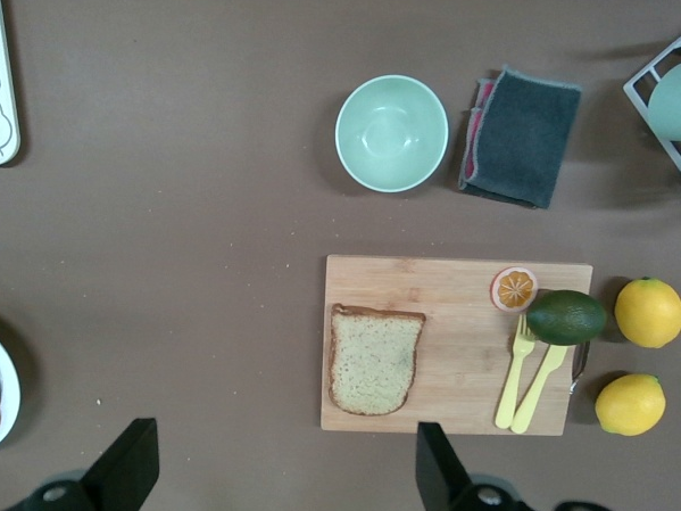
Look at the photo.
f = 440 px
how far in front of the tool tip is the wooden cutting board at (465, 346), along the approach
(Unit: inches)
15.4in
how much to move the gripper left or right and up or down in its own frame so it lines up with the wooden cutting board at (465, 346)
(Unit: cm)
20.1cm right and 8.2cm down
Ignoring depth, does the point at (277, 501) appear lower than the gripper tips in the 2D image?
yes
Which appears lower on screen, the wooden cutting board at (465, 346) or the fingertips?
the fingertips
